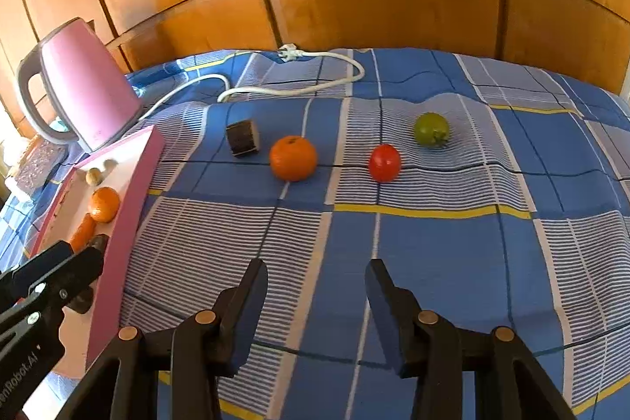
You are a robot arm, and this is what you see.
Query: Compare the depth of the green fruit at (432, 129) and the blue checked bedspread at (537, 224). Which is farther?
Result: the green fruit
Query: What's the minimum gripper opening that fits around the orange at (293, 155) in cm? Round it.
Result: ~4 cm
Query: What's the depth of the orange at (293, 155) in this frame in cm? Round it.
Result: ~21 cm
